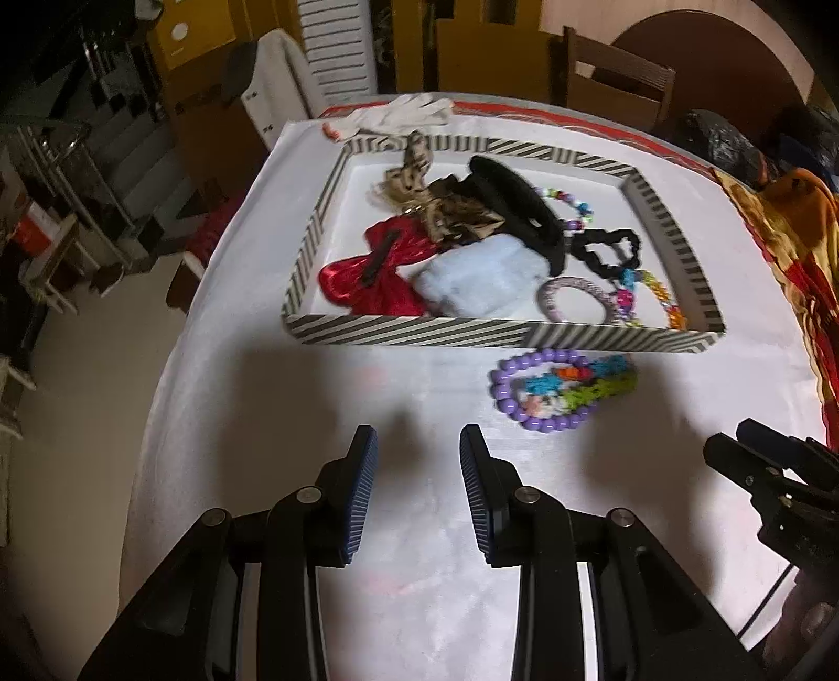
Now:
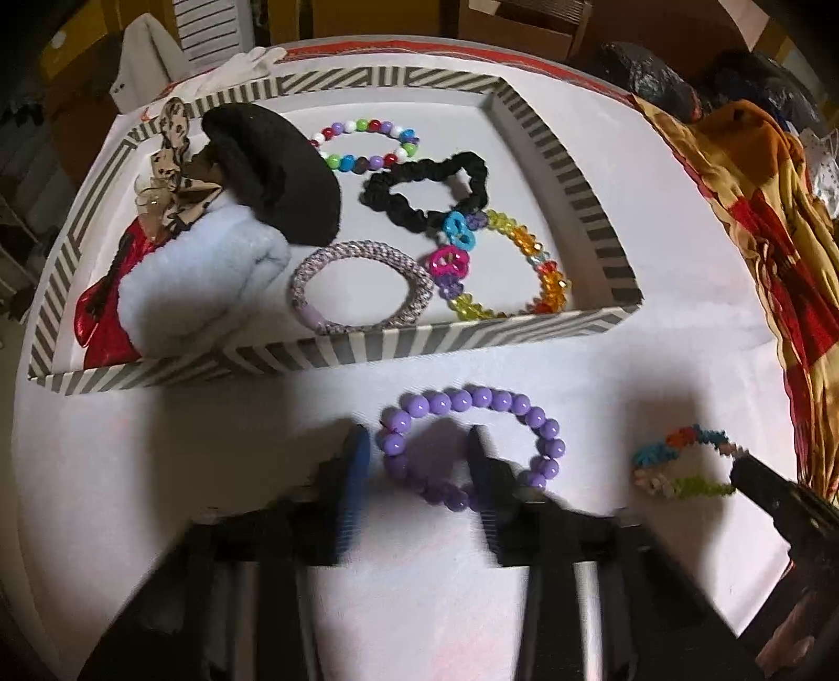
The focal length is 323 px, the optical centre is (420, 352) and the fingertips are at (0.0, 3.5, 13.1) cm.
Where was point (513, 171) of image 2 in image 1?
[646, 241]
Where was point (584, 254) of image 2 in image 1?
[693, 303]
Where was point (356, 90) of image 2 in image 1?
[540, 161]
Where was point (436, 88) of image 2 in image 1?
[593, 170]
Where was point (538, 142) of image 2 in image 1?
[663, 224]
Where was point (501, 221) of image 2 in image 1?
[647, 277]
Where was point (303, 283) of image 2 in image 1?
[552, 296]
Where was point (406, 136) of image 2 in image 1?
[583, 208]
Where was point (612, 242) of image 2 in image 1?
[708, 296]
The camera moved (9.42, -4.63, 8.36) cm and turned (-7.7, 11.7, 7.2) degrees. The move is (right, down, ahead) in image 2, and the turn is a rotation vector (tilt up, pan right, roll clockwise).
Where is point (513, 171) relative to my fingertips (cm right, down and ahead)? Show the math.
Match in image 1: (646, 241)
Lens distortion: too large to triangulate
Depth by eye ≈ 19.2 cm
Right of the camera ≈ 6.5 cm
Down from the camera ≈ -12.5 cm
Offset = (right, down, depth) − fingertips = (6.5, -12.5, 19.2) − (0.0, 3.5, 13.1) = (6.5, -16.0, 6.1) cm
Would the fingertips close on that exact spot? no
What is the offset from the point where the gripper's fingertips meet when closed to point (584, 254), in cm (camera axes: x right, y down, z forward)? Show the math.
Match in image 1: (693, 303)
Lens distortion: too large to triangulate
Depth by eye ≈ 15.6 cm
Right of the camera ≈ 9.1 cm
Down from the camera ≈ -5.4 cm
Offset = (right, down, depth) − fingertips = (9.1, -5.4, 15.6) − (0.0, 3.5, 13.1) = (9.1, -8.9, 2.5) cm
Would the fingertips close on that exact spot? no
